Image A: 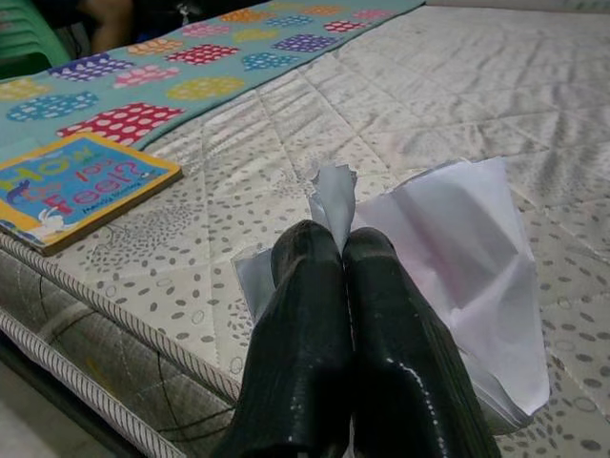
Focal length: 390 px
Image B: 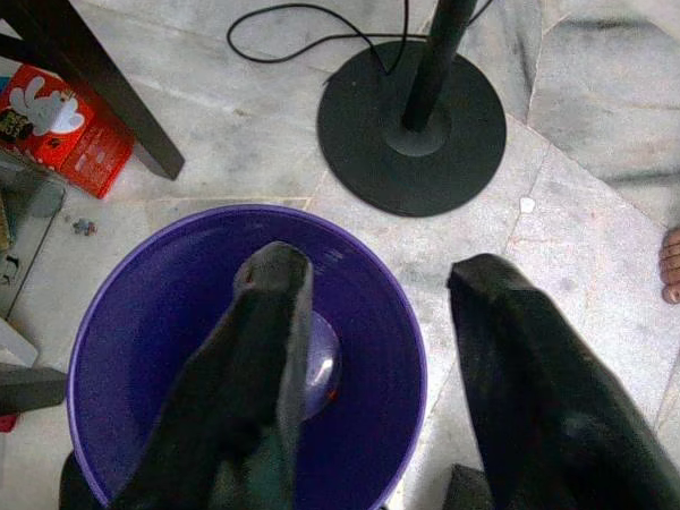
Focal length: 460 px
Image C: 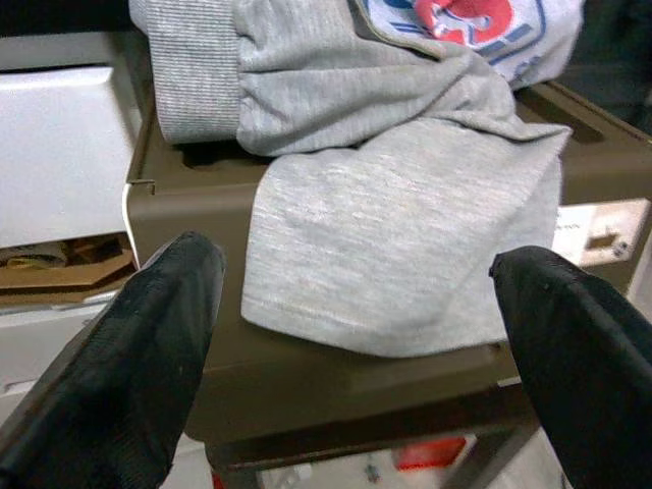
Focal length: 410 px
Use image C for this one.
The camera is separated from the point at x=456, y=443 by 767 mm.
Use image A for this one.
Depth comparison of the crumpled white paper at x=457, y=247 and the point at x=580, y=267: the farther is the point at x=580, y=267.
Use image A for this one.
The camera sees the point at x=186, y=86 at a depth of 698 mm.
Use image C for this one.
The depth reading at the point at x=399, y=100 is 267 mm.
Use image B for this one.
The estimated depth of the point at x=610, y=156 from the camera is 731 mm.
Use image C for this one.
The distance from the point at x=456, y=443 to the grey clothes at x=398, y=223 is 690 mm.
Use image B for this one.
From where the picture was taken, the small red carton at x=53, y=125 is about 571 mm away.
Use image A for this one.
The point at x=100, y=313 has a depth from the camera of 288 mm.
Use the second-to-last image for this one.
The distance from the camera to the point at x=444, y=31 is 496 mm.
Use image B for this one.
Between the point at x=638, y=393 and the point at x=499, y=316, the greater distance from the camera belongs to the point at x=638, y=393.
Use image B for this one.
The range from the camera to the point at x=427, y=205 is 685 mm.
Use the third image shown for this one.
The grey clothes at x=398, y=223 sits 231 mm from the camera.
